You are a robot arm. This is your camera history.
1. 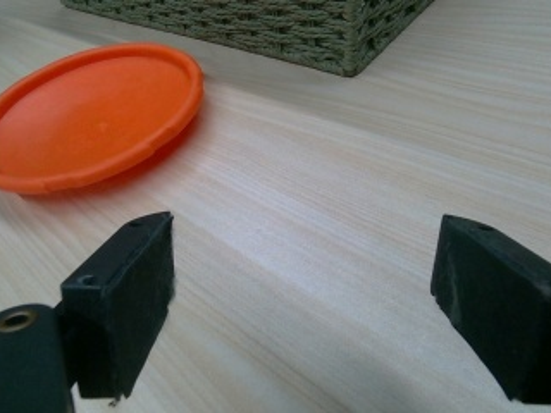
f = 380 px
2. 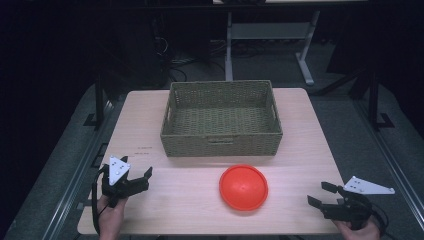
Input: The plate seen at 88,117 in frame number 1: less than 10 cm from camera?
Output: nope
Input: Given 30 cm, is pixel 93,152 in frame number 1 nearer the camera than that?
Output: yep
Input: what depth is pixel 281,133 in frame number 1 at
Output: around 22.1 cm
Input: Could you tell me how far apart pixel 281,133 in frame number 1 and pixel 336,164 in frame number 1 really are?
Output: around 4.2 cm
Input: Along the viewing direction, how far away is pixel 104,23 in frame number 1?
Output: around 37.2 cm
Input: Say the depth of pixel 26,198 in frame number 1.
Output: around 21.7 cm
